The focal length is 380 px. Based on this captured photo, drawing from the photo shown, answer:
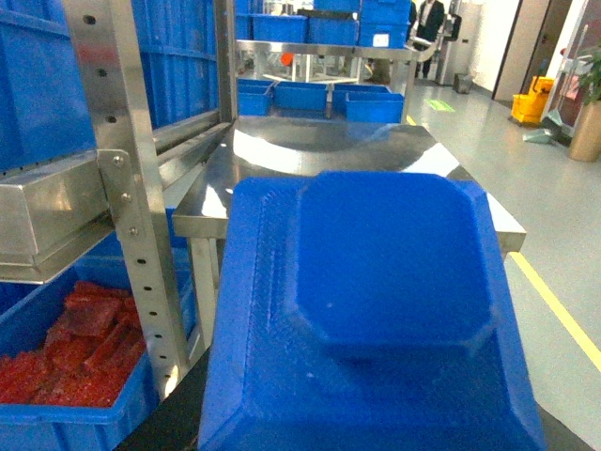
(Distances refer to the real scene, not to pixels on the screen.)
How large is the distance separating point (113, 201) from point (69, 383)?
0.471 m

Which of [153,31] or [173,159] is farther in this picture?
[153,31]

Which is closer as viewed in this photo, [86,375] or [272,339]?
[272,339]

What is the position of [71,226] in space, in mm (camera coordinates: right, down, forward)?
(-255, -8, 406)

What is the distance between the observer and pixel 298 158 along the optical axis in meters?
0.831

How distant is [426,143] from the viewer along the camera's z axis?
3.178 ft

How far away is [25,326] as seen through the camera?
32.58 inches

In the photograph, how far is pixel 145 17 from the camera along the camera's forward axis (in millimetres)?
718

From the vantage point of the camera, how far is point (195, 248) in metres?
0.605

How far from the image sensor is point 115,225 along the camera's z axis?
493 millimetres

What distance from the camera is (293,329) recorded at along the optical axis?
0.062m

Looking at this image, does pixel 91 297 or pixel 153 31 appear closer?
pixel 153 31

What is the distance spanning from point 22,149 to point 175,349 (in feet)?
1.175

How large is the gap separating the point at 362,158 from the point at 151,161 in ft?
1.621

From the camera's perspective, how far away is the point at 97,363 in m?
0.777

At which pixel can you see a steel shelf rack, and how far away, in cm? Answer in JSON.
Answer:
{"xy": [131, 216], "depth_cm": 48.8}

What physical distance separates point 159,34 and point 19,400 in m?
0.726

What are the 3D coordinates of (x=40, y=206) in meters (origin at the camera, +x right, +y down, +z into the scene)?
(-0.254, -0.027, 0.358)
